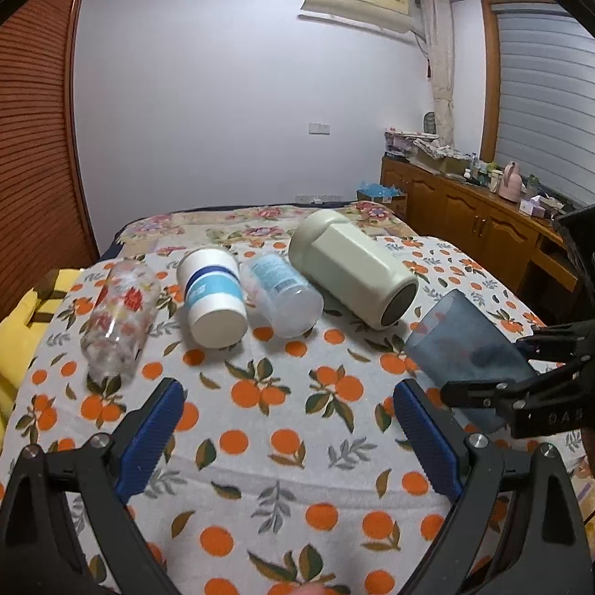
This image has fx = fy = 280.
**To tow the wooden cabinet seen at (475, 215) toward the nearer side edge of the picture, do you pull it left?**
no

**Would the wooden cabinet seen at (475, 215) be left of centre in a horizontally flipped copy of this image?**
yes

